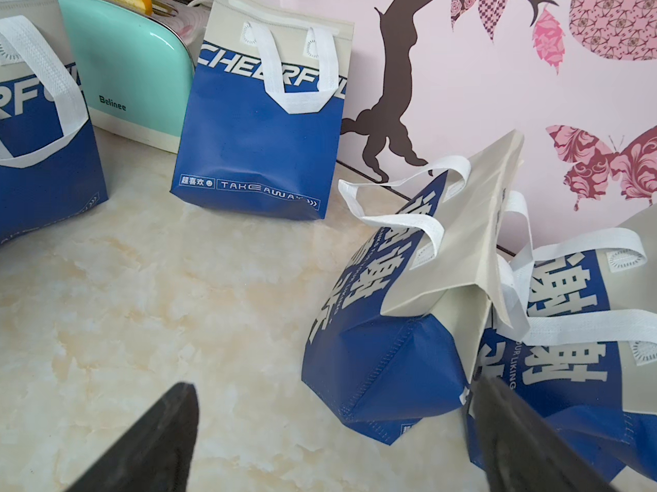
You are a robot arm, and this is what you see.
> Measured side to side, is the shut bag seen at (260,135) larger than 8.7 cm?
Yes.
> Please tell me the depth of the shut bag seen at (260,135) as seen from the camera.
435 mm.
